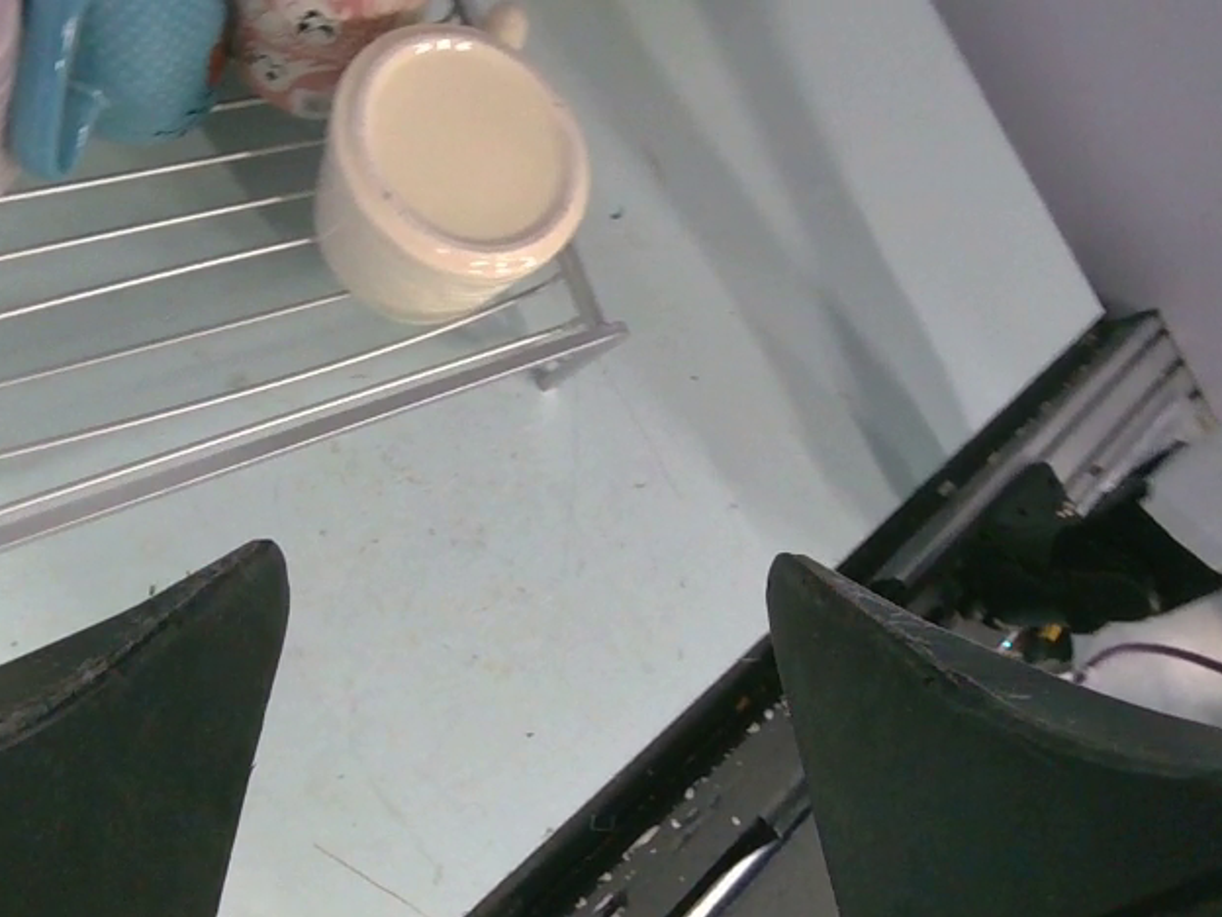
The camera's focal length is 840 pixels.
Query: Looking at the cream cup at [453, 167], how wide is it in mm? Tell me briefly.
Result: I'd estimate 113mm.
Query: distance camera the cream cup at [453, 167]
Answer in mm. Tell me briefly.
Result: It's 313mm away.
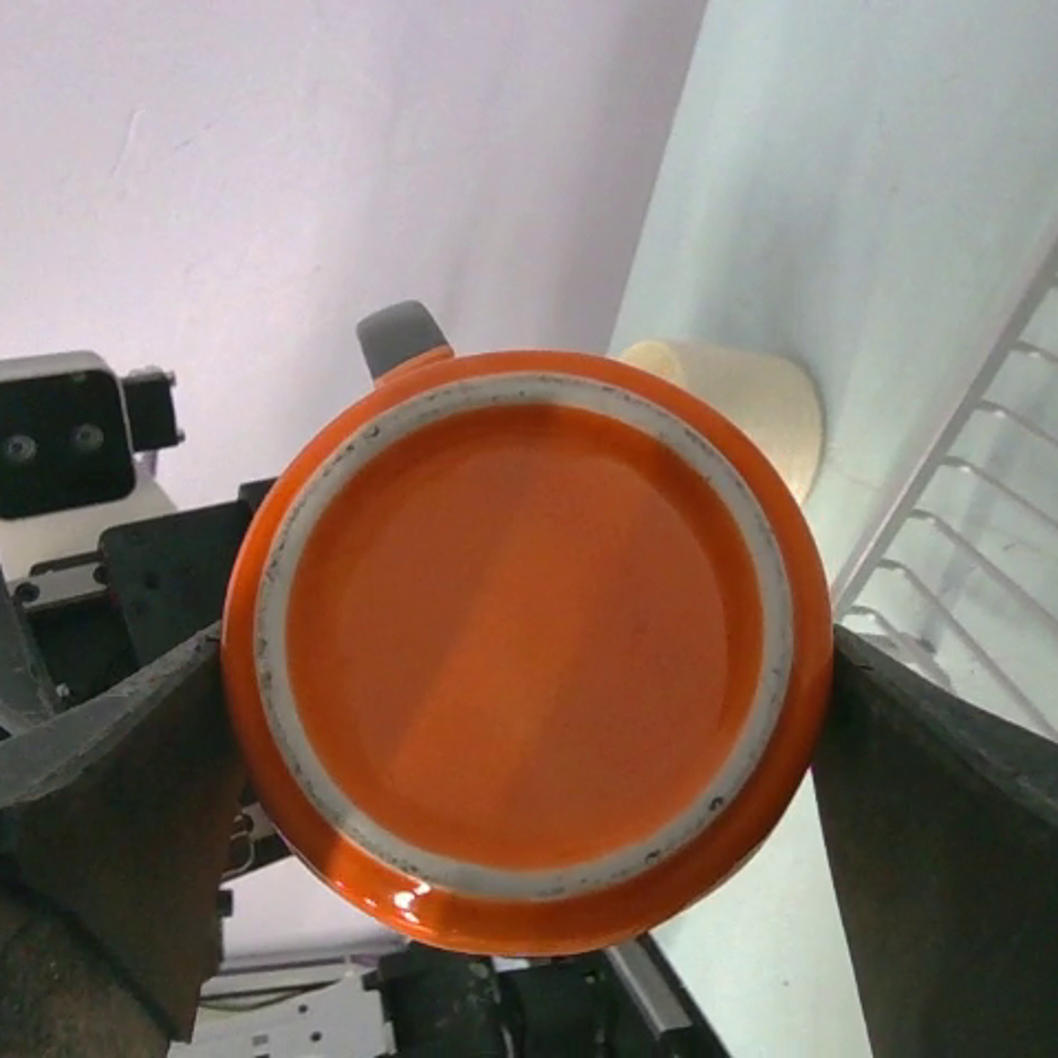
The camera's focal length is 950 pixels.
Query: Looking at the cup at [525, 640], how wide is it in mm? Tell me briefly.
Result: I'd estimate 77mm.
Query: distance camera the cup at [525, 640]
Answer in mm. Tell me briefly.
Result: It's 123mm away.
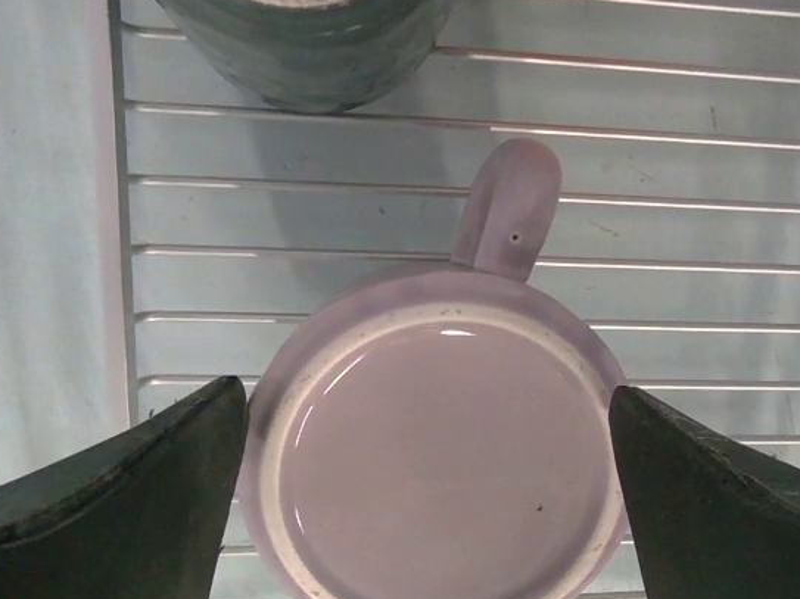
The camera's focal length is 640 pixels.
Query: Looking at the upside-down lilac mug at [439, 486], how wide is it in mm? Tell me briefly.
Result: I'd estimate 96mm.
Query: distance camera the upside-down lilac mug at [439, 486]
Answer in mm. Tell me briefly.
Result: It's 154mm away.
